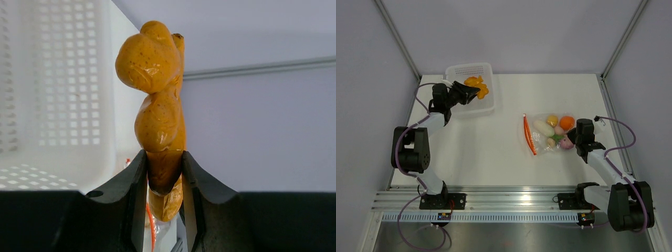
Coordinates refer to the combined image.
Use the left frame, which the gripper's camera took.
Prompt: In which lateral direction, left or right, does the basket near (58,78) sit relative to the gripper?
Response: Left

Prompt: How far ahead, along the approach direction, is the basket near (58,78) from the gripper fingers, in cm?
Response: 11.8 cm

